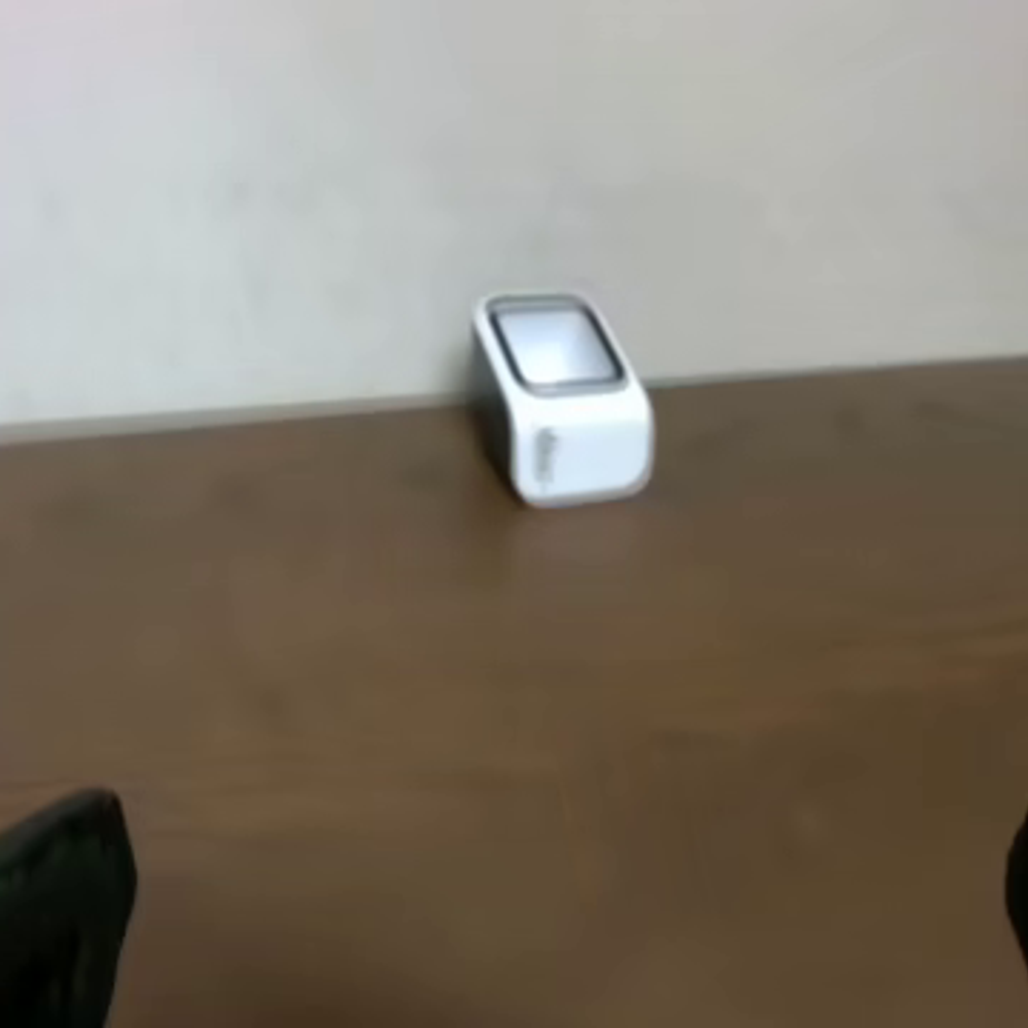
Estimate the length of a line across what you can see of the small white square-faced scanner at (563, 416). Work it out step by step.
Physical size ≈ 13.6 cm
Edges: (563, 295), (563, 504)
Apparent size = 504 - 295 = 209 px
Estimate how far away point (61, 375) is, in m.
0.57
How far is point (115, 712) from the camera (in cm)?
38.3
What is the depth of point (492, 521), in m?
0.54
